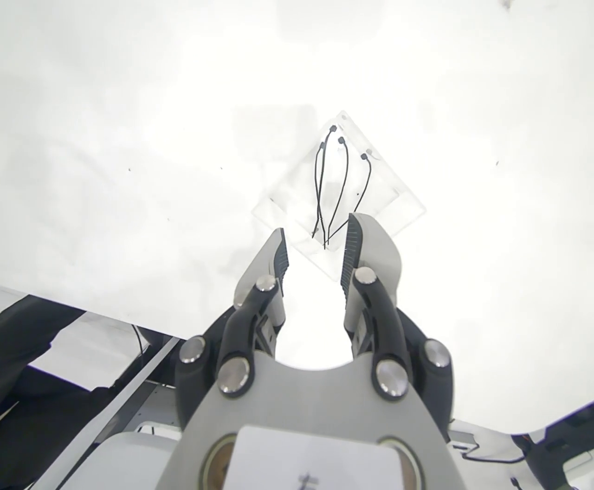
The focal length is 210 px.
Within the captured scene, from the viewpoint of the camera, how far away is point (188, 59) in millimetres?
146

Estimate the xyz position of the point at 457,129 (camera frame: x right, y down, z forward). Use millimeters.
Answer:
(113, -79, 164)

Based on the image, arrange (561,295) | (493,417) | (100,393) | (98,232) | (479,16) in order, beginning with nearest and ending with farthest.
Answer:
(479,16), (98,232), (561,295), (493,417), (100,393)

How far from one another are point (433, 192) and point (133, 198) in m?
0.271

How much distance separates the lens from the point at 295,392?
0.055 metres

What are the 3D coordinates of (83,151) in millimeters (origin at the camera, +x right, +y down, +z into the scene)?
(-192, -64, 172)

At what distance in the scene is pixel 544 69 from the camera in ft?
0.483

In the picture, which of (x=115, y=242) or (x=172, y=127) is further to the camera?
(x=115, y=242)

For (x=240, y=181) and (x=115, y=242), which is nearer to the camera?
(x=240, y=181)

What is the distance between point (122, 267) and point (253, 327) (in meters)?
0.237

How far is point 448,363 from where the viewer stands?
0.209ft

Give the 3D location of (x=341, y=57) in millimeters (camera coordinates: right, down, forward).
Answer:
(19, -120, 145)

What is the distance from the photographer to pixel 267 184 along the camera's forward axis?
18.2cm

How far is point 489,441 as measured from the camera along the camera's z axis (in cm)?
164.7

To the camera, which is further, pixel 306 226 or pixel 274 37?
pixel 306 226

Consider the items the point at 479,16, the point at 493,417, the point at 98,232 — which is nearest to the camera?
the point at 479,16

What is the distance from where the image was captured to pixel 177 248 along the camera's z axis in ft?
0.688

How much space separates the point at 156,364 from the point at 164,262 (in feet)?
1.614

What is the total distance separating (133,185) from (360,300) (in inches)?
8.55

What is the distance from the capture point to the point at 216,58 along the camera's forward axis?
0.478 ft

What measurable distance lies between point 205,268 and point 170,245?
4.1 cm

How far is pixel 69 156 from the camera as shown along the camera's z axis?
173mm

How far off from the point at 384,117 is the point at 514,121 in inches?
3.98
